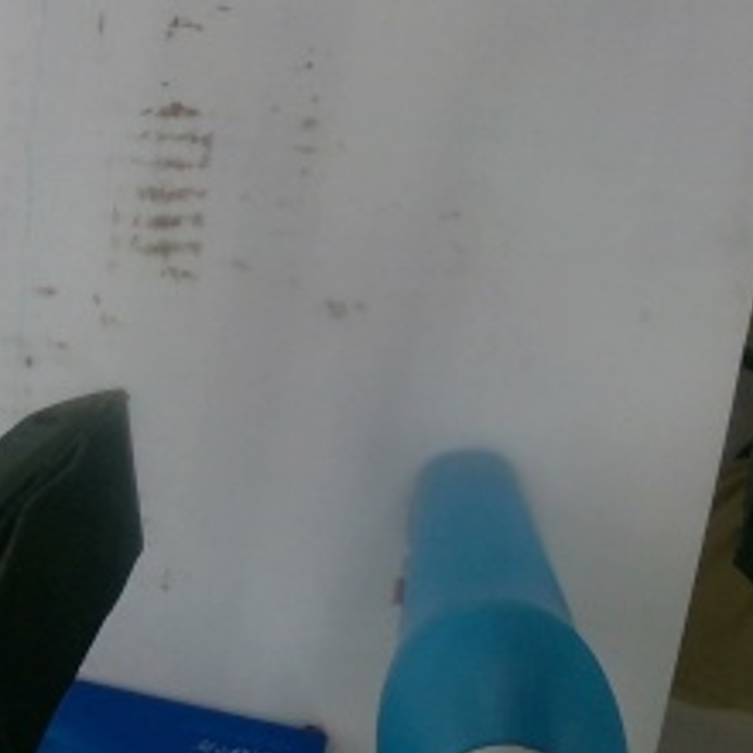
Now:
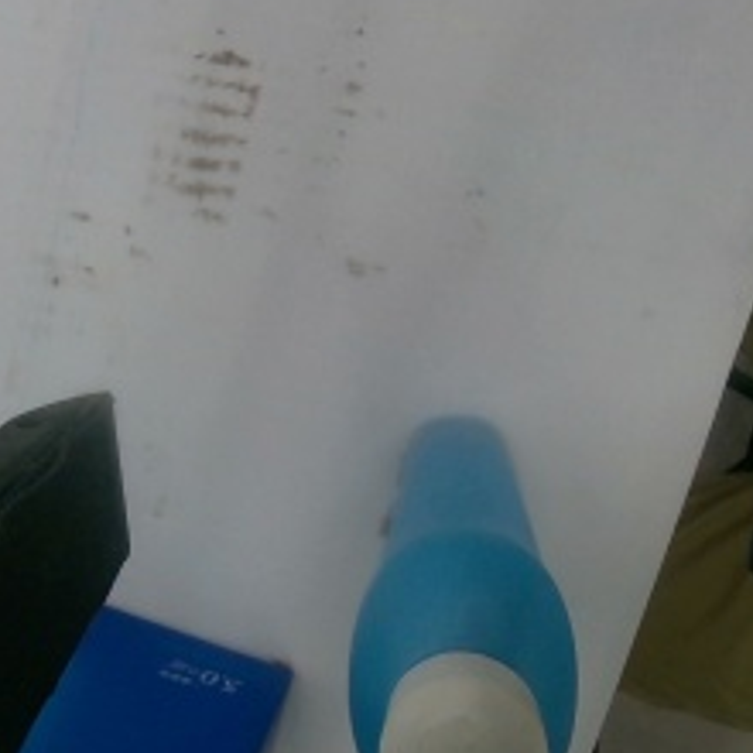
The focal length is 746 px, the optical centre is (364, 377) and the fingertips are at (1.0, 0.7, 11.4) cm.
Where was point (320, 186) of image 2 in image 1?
[288, 229]
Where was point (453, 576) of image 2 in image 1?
[478, 656]
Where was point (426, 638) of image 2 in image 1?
[456, 731]
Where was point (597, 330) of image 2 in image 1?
[596, 343]
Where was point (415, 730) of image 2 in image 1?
out of view
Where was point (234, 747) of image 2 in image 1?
out of view
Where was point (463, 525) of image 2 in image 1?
[481, 592]
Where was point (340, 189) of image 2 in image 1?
[310, 230]
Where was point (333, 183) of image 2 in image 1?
[301, 223]
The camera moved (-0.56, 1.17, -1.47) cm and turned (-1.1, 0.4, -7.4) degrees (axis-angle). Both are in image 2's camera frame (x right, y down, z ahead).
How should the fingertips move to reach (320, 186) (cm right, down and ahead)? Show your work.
Same point in image 1: (288, 229)
Lens distortion: small
With the camera's turn undone = (288, 229) rotated by (1.1, -0.4, 7.4) degrees = (303, 205)
Disparity in y = 205 - 186 = 19 px
Pixels from centre = 205 - 377 = -172 px
Depth = (focal length × move down - pixels from centre × move ahead) / disparity = (746 × 1.17 - (-172) × (-1.47)) / 19 = (872.82 - 252.84) / 19 = 619.98 / 19 = 32.6 cm
Right of the camera = (x - centre x) × depth / focal length = (320 - 364) × 32.6 / 746 = -1.9 cm
Down from the camera = (y - centre y) × depth / focal length = (186 - 377) × 32.6 / 746 = -8.3 cm
From the fingertips = (right, down, depth) - fingertips = (-1.9, -8.3, 32.6) - (1.0, 0.7, 11.4) = (-2.9, -9.0, 21.2) cm
Between the fingers? no
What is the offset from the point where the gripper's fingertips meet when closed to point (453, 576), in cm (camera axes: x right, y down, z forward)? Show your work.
Same point in image 1: (478, 656)
Lens distortion: small
With the camera's turn undone = (478, 656) rotated by (1.1, -0.4, 7.4) degrees = (436, 651)
Disparity in y = 651 - 576 = 75 px
Pixels from centre = 651 - 377 = 274 px
Depth = (focal length × move down - pixels from centre × move ahead) / disparity = (746 × 1.17 - 274 × (-1.47)) / 75 = (872.82 - (-402.78)) / 75 = 1275.6 / 75 = 17.0 cm
Right of the camera = (x - centre x) × depth / focal length = (453 - 364) × 17.0 / 746 = 2.0 cm
Down from the camera = (y - centre y) × depth / focal length = (576 - 377) × 17.0 / 746 = 4.5 cm
From the fingertips = (right, down, depth) - fingertips = (2.0, 4.5, 17.0) - (1.0, 0.7, 11.4) = (1.0, 3.8, 5.6) cm
Between the fingers? no
